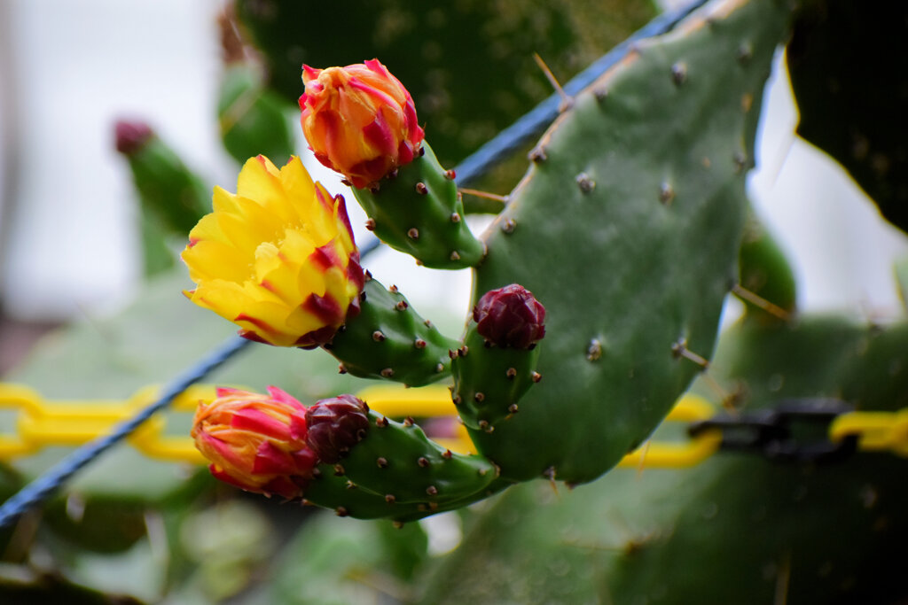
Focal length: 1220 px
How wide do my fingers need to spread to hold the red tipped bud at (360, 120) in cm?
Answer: A grasp on the red tipped bud at (360, 120) requires a jaw opening of about 3 cm.
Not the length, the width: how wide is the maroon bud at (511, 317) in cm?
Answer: The breadth of the maroon bud at (511, 317) is about 2 cm.
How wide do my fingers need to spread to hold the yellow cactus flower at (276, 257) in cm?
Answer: From the image, the width of the yellow cactus flower at (276, 257) is estimated at 5 cm.
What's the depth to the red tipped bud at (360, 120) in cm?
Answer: The z-distance from the camera to the red tipped bud at (360, 120) is 33 cm.
